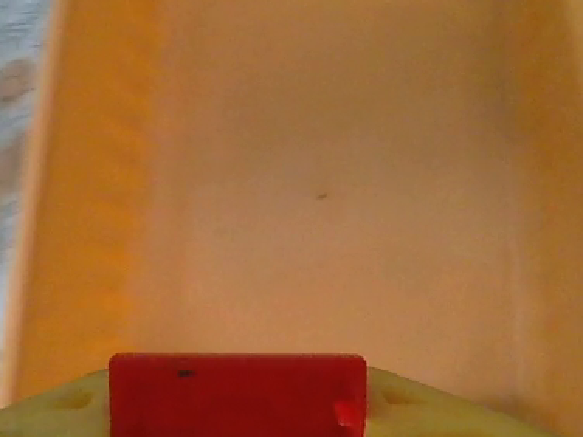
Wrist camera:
### Under 39 cm from the camera, the spot at (465, 208)? Answer yes or no.
yes

### Compute the norm of the vector from the red brick seen at (238, 436) to the spot at (281, 141). Reply in plain English.
The actual distance between the red brick seen at (238, 436) and the spot at (281, 141) is close to 17.1 cm.

### how far is it the spot at (275, 231) to the spot at (241, 337)
Reply in plain English.
distance from the spot at (275, 231) to the spot at (241, 337) is roughly 3.9 cm

### I'd like the distance from the camera to the red brick seen at (238, 436). Reply in plain English.
The depth at the red brick seen at (238, 436) is 6.4 cm.

### The spot at (430, 194) to the spot at (465, 208), how far? Reply in plain English.
The distance separating the spot at (430, 194) and the spot at (465, 208) is roughly 1.3 cm.

### Is the spot at (281, 141) at less than 40 cm from the camera? Answer yes or no.
yes

### What depth does the camera see the spot at (275, 231) at? Reply in plain English.
Along the camera's viewing axis, the spot at (275, 231) is 22.1 cm out.

